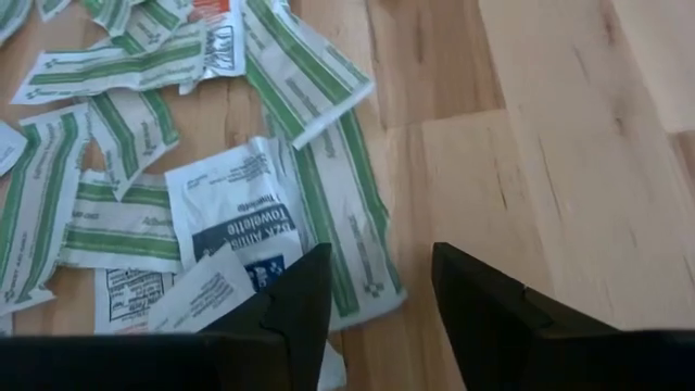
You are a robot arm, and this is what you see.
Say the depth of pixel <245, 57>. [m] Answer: 0.147 m
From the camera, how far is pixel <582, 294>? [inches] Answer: 3.9 in
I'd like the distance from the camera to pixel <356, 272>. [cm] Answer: 11.2 cm
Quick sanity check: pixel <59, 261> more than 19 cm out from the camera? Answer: No
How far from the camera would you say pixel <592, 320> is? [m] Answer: 0.061 m
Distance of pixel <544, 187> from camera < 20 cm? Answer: Yes
